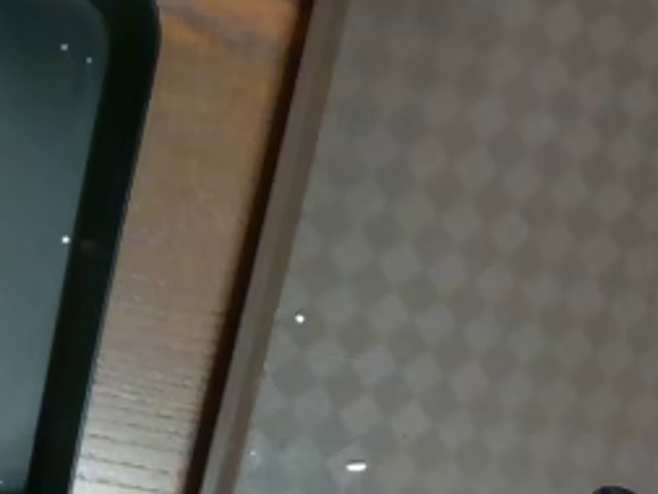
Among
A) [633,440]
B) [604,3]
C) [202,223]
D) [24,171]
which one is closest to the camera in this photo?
[24,171]

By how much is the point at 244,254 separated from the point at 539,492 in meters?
0.141

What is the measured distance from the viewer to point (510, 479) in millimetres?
314

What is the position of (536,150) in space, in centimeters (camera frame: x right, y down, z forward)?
(6.8, -3.2, 29.8)

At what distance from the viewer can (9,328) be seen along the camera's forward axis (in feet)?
0.815

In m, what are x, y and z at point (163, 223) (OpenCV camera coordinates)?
(-0.052, -0.007, 0.261)

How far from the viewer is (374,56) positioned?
0.274 metres

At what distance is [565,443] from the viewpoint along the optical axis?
1.046 ft

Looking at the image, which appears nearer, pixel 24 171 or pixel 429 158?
pixel 24 171

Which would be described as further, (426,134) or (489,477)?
(489,477)

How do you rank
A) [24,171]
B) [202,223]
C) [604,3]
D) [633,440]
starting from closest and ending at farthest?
[24,171]
[202,223]
[604,3]
[633,440]

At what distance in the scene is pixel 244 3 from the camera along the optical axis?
10.20 inches

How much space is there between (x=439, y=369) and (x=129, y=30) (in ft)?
0.500

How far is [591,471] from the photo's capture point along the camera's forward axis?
1.063 ft

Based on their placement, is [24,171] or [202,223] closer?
[24,171]

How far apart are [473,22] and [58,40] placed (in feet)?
0.435

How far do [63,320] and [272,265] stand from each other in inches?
2.68

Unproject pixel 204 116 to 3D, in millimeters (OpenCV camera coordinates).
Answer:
(-39, -40, 260)

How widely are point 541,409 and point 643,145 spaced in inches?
3.86

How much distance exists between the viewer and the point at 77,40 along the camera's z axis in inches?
9.57

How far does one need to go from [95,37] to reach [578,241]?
0.580 ft

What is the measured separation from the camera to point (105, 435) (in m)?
0.265

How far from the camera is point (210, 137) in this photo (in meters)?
0.262
